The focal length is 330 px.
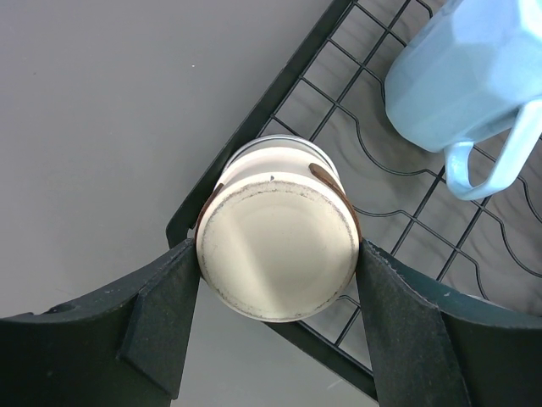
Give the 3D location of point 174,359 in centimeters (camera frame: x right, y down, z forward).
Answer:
(-3.4, 5.2, 11.0)

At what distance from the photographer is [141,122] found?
0.247 meters

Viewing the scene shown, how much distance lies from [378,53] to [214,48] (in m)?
0.125

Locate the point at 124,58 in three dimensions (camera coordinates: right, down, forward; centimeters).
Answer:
(-11.6, -11.2, 25.2)

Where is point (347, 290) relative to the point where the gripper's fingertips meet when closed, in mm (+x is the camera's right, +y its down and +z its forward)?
(51, 43, 87)

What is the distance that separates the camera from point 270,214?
0.122 metres

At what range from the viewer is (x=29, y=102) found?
9.66 inches

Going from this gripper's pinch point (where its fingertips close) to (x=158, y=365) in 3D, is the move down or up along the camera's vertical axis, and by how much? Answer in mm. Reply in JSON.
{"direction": "down", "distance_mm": 28}

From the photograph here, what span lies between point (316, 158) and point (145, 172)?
0.152m

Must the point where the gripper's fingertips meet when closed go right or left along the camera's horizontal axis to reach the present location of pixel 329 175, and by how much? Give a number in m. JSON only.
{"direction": "right", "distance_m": 0.022}

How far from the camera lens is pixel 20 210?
0.780 feet

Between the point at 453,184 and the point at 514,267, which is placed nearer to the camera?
the point at 453,184

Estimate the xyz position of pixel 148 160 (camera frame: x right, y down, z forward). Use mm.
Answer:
(-94, -32, 245)

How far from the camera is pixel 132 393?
81 mm

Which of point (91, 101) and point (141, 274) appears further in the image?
point (91, 101)

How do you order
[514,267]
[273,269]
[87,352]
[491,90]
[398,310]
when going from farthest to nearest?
[514,267]
[491,90]
[273,269]
[398,310]
[87,352]

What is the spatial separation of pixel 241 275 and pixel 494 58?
0.143 meters

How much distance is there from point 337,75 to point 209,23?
109 millimetres

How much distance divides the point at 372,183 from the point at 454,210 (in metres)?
0.062

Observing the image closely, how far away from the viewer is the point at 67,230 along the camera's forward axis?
0.238 meters

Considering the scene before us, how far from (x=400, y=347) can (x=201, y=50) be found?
9.67 inches

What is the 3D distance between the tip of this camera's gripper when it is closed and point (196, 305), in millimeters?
118

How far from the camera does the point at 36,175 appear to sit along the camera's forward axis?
9.47 inches

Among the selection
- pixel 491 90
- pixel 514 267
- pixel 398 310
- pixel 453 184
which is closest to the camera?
pixel 398 310

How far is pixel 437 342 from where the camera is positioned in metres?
0.070

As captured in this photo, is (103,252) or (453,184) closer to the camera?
(453,184)

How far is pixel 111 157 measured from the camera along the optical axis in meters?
0.244
